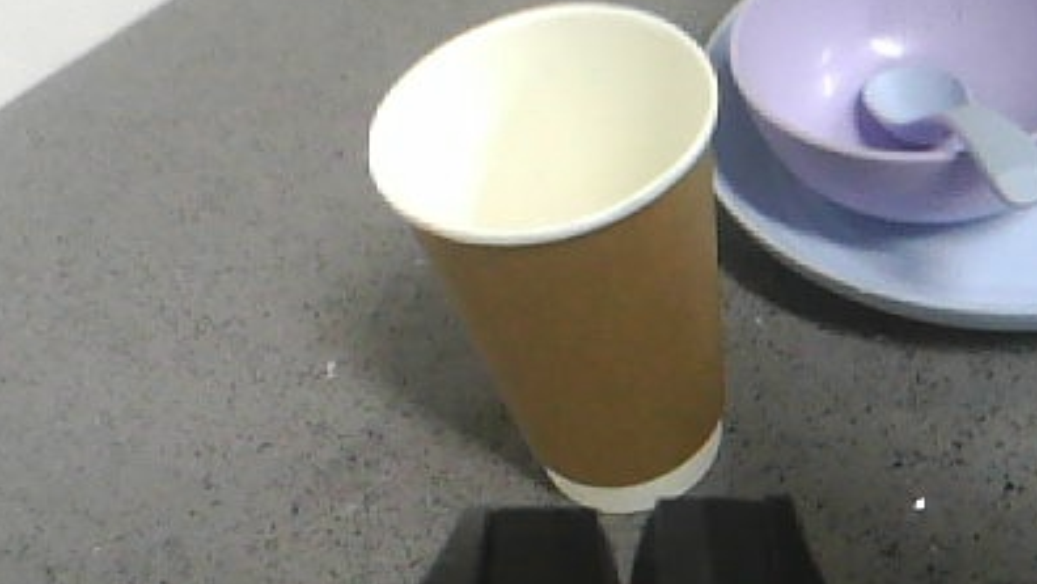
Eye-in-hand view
Judging by the image, how wide do you think the cup located at (540, 155) is? Answer: Somewhere near 7.5 cm.
wondering how long the cup located at (540, 155) is Answer: 14.4 cm.
Range to the cup located at (540, 155)? Answer: That's 37.3 cm.
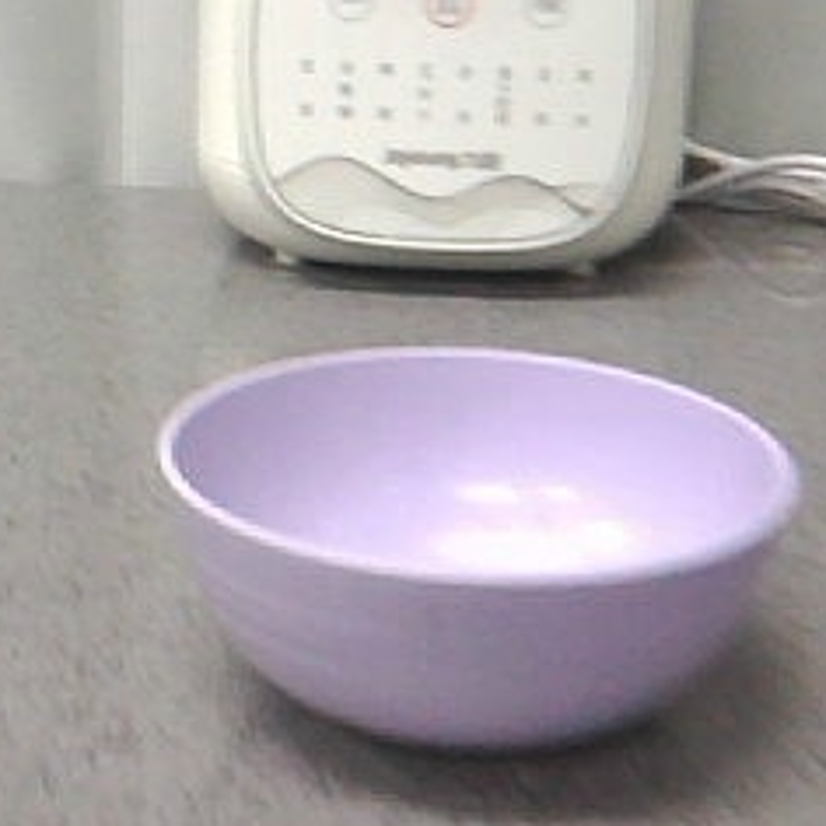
Judging by the image, how wide do you think the bowl located at (463, 617) is? Answer: Somewhere near 11.5 cm.
Range to the bowl located at (463, 617)? Answer: That's 31.9 cm.
